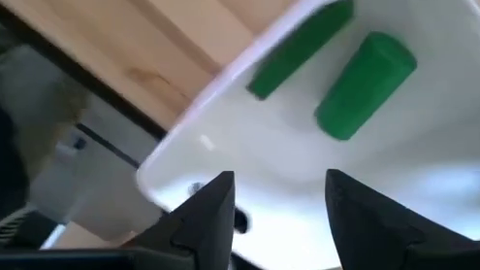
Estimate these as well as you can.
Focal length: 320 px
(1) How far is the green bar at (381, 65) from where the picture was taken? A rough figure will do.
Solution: About 17 cm.
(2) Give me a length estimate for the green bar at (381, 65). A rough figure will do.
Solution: About 7 cm.
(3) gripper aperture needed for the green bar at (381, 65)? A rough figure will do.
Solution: About 3 cm.
